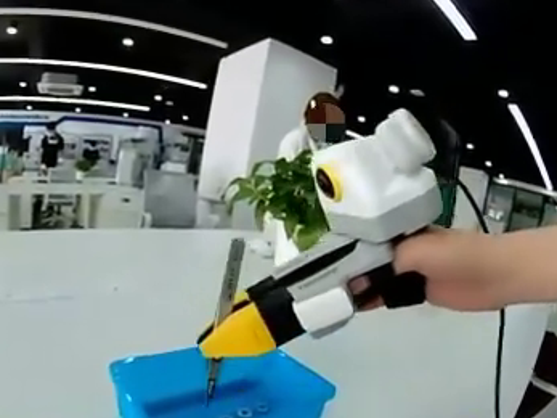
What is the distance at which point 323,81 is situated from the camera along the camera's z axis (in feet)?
11.349

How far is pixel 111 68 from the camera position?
13.335 feet

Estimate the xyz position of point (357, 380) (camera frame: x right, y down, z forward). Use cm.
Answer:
(10.1, 21.0, 37.6)

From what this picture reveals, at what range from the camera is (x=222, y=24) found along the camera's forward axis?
308.6cm

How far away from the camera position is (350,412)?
30.6cm

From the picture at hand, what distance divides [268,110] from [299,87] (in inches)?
17.38

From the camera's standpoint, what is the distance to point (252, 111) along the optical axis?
3147mm

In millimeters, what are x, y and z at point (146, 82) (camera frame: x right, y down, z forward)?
(-1890, -1940, 4515)

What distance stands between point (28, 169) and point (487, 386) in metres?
5.261

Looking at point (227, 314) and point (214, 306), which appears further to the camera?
point (214, 306)

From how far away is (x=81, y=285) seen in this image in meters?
0.528

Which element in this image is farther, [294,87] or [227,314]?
[294,87]

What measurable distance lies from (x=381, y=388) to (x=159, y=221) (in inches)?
99.68

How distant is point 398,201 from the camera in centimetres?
19.0

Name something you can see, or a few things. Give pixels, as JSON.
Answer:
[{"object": "tweezers", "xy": [228, 278]}]

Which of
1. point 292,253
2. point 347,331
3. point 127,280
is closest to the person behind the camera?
point 347,331

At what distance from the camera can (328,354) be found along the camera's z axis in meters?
0.435

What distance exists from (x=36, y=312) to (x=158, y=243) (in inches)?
21.87
